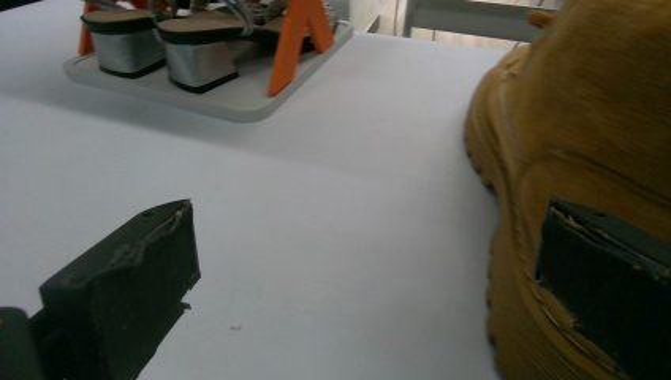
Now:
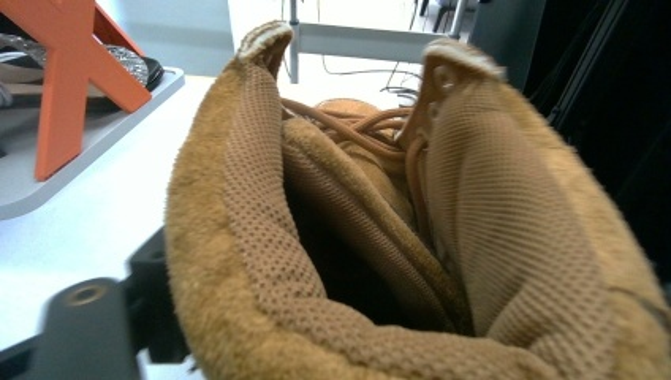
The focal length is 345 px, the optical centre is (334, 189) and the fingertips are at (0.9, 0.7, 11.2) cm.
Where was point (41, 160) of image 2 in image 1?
[274, 80]
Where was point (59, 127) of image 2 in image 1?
[287, 54]
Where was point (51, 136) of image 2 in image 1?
[283, 61]
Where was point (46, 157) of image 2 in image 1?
[277, 78]
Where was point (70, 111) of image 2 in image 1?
[294, 43]
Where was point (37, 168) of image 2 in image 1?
[270, 86]
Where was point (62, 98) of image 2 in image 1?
[293, 31]
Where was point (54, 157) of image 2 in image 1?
[280, 79]
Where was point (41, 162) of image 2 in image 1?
[274, 81]
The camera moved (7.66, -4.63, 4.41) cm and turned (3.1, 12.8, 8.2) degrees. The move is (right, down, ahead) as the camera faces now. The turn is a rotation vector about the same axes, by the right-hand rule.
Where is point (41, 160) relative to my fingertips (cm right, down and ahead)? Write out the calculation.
In image 1: (274, 80)
Lens distortion: small
Without the rotation = (274, 80) rotated by (-3.1, -12.8, -8.2) degrees = (177, 109)
Parallax in x = 177 - 41 = 136 px
Pixels from centre = 177 - 334 = -157 px
Depth = (focal length * move right - pixels from centre * move ahead) / parallax = (345 * 7.66 - (-157) * 4.41) / 136 = (2642.7 - (-692.37)) / 136 = 3335.07 / 136 = 24.5 cm
Right of the camera: about -21.0 cm
Down from the camera: about -2.1 cm
From the fingertips = (right, down, depth) - fingertips = (-21.0, -2.1, 24.5) - (0.9, 0.7, 11.2) = (-21.9, -2.8, 13.3) cm
Between the fingers? no
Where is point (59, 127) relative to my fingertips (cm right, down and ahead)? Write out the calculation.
In image 1: (287, 54)
Lens distortion: small
Without the rotation = (287, 54) rotated by (-3.1, -12.8, -8.2) degrees = (188, 81)
Parallax in x = 188 - 59 = 129 px
Pixels from centre = 188 - 334 = -146 px
Depth = (focal length * move right - pixels from centre * move ahead) / parallax = (345 * 7.66 - (-146) * 4.41) / 129 = (2642.7 - (-643.86)) / 129 = 3286.56 / 129 = 25.5 cm
Right of the camera: about -20.6 cm
Down from the camera: about -4.6 cm
From the fingertips = (right, down, depth) - fingertips = (-20.6, -4.6, 25.5) - (0.9, 0.7, 11.2) = (-21.5, -5.3, 14.3) cm
Between the fingers? no
